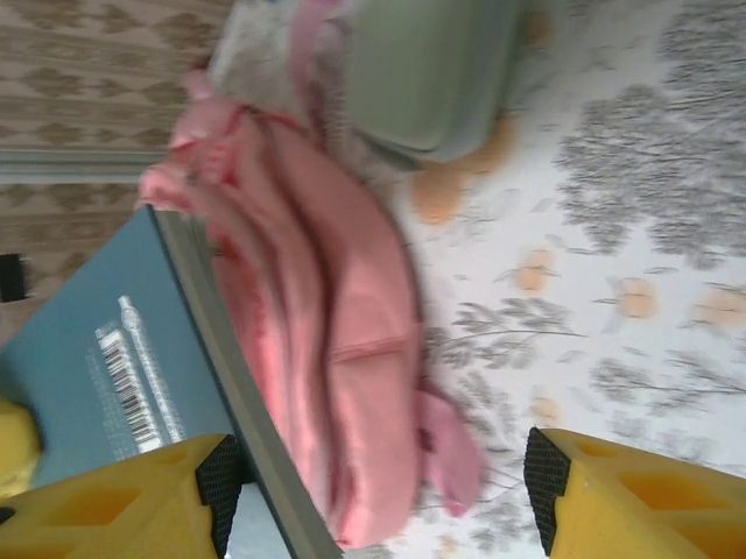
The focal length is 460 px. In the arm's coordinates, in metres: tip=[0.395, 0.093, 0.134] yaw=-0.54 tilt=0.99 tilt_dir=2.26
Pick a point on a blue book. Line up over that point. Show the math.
Blue book: at (128, 367)
Where the gripper would land: (659, 344)
Error right in the picture ≈ -0.049 m
Error up in the picture ≈ 0.013 m, after correcting for the viewing angle (in raw pixels, the point is below the landing spot)
Picture right, in the arm's axes = (cos(yaw), sin(yaw)) = (cos(-0.54), sin(-0.54)) = (0.858, -0.514)
Picture up, in the arm's axes = (-sin(yaw), cos(yaw)) = (0.514, 0.858)
Move = error right × picture right + error up × picture up = -0.049 × (0.858, -0.514) + 0.013 × (0.514, 0.858) = (-0.035, 0.036) m
Goal = tip + move = (0.395, 0.093) + (-0.035, 0.036) = (0.360, 0.129) m
Distance to move = √((-0.035)² + 0.036²) = 0.050 m
Lined up already (within 0.02 m)? 0.050 ≥ 0.02, so no
